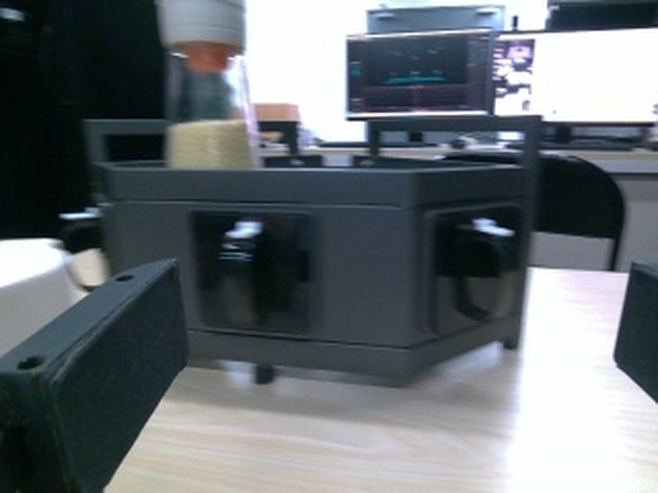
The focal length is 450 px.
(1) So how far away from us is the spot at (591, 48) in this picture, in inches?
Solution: 63.8in
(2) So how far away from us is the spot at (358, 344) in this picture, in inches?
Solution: 11.1in
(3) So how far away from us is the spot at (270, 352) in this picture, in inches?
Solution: 12.0in
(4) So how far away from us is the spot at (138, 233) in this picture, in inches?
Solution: 11.7in
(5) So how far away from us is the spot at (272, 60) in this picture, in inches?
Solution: 154.7in
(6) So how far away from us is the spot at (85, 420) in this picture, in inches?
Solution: 2.5in
